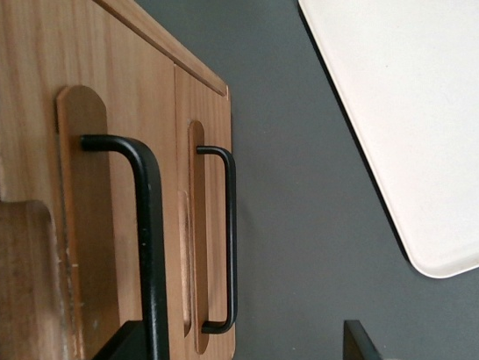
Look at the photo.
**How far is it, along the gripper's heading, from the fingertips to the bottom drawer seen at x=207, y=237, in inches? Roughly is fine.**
Roughly 6 inches.

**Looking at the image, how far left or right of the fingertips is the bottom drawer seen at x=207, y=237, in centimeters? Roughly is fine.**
4 centimeters to the left.

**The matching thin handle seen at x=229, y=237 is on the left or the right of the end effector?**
Left.

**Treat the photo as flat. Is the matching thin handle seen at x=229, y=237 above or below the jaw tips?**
Above.

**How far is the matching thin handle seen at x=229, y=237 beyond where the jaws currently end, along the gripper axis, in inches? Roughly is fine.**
Roughly 6 inches.

